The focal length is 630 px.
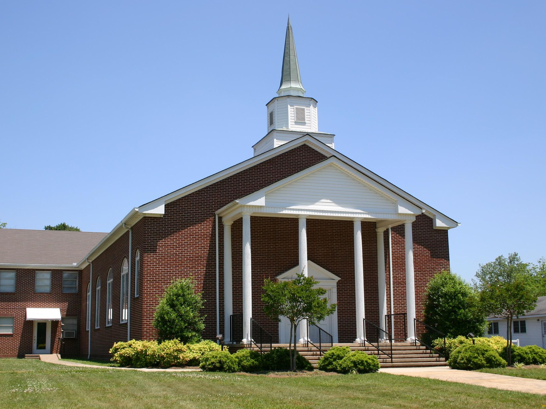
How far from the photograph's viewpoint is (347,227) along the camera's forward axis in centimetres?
2704

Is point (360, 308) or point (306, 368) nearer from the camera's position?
point (306, 368)

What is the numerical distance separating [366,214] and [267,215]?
399 cm

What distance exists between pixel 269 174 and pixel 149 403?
15.6 meters

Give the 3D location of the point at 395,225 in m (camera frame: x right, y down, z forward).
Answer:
(5.24, 0.91, 27.01)

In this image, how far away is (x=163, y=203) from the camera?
2425 cm

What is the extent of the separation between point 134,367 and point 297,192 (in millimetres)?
8761

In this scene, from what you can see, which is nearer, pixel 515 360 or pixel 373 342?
pixel 515 360

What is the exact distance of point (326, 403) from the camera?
1245cm

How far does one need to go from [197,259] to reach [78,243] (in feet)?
72.6

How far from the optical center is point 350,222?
27230 mm

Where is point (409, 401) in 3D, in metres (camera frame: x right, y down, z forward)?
(2.75, 3.97, 12.77)

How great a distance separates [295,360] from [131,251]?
962 cm

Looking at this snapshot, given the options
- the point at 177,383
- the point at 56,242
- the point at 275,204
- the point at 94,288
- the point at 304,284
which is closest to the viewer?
the point at 177,383

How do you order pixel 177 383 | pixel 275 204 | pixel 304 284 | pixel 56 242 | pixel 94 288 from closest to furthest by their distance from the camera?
pixel 177 383
pixel 304 284
pixel 275 204
pixel 94 288
pixel 56 242

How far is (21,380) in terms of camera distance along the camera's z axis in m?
16.5

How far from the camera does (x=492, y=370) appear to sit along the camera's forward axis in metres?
19.2

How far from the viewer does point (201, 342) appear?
73.9ft

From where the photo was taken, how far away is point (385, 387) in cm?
1483

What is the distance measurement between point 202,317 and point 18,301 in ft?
65.2

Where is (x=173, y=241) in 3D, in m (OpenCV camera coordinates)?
(-3.89, 1.44, 24.42)

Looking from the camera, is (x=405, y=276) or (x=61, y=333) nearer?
(x=405, y=276)

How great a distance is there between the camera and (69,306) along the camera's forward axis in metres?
39.8
